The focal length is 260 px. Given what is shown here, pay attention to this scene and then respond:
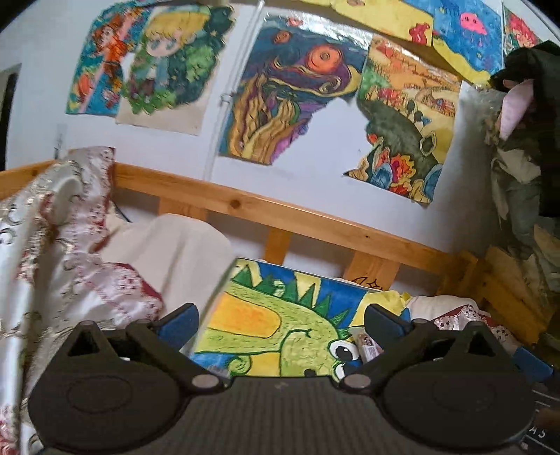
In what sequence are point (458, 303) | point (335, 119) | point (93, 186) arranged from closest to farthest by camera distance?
point (93, 186), point (458, 303), point (335, 119)

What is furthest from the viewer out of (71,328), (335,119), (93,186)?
(335,119)

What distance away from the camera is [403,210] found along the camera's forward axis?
58.1 cm

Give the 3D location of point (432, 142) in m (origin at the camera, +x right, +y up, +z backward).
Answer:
(0.363, 0.241, -0.515)

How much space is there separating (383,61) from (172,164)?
22.20 inches

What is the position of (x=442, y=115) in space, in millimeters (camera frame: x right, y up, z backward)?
(395, 313, -489)

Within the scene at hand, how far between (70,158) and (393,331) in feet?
1.899

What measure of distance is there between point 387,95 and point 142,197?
614mm

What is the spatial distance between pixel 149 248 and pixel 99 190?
0.176 metres

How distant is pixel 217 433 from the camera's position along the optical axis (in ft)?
0.136

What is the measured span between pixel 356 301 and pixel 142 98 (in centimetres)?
69.3

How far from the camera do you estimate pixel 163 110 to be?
1.713ft

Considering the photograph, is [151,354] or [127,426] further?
[151,354]

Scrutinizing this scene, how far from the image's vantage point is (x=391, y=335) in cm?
10.2

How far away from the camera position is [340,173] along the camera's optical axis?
56.3cm

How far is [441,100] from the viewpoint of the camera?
477 millimetres

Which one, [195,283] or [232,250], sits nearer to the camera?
[195,283]

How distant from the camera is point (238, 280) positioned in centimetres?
49.9

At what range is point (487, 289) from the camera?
0.500 metres

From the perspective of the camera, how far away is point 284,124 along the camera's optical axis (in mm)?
530

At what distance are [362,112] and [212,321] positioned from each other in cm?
52.6

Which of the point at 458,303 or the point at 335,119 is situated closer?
the point at 458,303

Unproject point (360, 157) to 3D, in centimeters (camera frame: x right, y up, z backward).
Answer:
(17.9, 19.4, -54.8)
